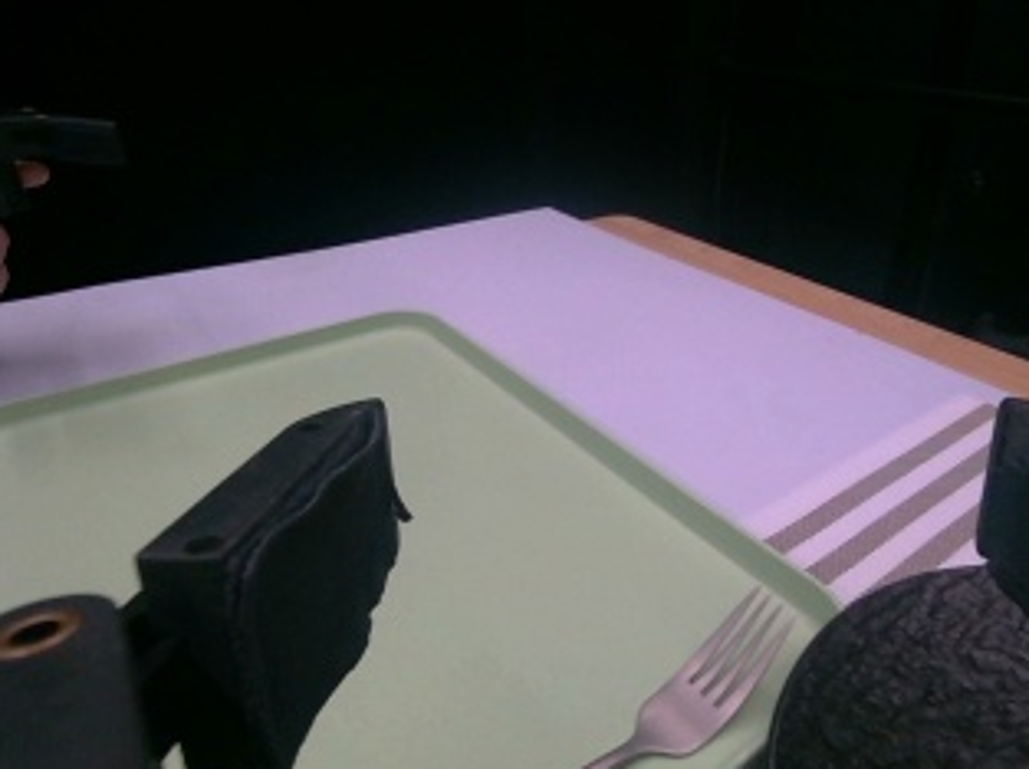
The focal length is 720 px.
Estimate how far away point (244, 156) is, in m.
0.736
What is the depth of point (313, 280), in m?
0.570
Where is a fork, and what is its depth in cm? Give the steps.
Location: (701, 695)
Edge pixels: (662, 685), (713, 735)
Size in the image = √((713 - 662)² + (735 - 685)²) = 71 px
Physical size ≈ 2.3 cm
Depth = focal length × physical size / size in the image = 720 × 2.3 / 71 = 23.3 cm
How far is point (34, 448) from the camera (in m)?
0.353
